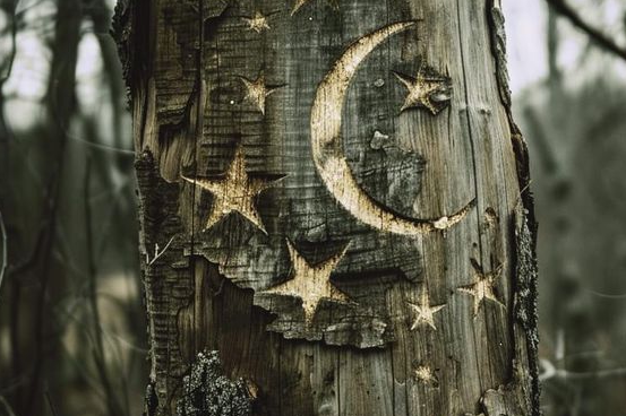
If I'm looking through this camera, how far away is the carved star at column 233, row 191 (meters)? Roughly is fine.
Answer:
about 0.90 m
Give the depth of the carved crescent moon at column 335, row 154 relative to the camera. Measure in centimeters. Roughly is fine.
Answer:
about 89 cm
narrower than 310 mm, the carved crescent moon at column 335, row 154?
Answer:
yes
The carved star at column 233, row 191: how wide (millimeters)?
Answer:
about 89 mm
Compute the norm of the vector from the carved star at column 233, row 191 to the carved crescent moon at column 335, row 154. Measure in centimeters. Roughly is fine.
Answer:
about 9 cm
